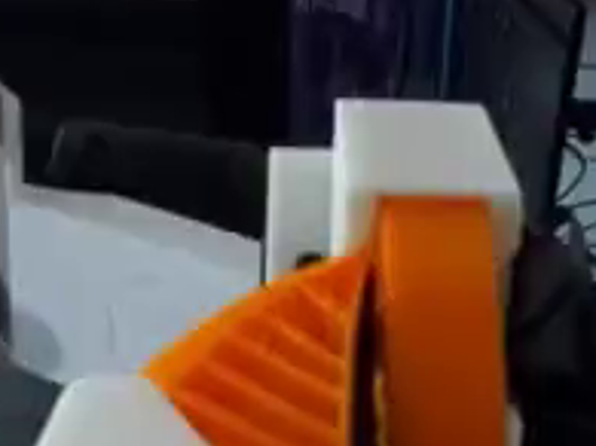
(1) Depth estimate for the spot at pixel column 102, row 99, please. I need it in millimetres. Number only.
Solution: 3250
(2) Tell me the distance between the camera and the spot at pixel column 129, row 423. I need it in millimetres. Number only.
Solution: 137
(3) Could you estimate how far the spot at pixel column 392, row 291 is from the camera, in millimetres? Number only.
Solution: 191
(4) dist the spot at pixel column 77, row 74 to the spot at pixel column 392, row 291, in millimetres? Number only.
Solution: 3194
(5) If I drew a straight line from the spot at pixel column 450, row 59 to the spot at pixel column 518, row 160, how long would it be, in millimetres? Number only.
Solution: 166
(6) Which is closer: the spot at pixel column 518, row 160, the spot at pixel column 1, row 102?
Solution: spot at pixel column 1, row 102
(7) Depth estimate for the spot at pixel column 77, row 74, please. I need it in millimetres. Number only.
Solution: 3296
